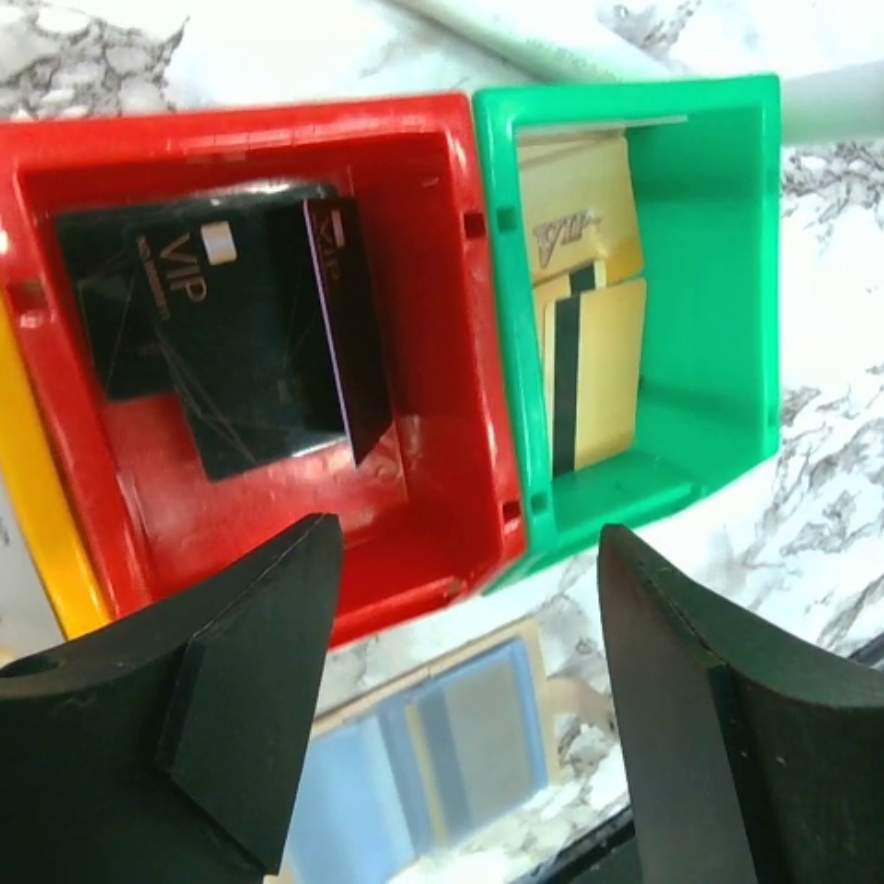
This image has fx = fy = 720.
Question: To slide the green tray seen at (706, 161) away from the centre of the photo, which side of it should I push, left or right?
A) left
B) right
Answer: A

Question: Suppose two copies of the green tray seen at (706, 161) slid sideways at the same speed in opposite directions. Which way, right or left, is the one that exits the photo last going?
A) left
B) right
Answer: A

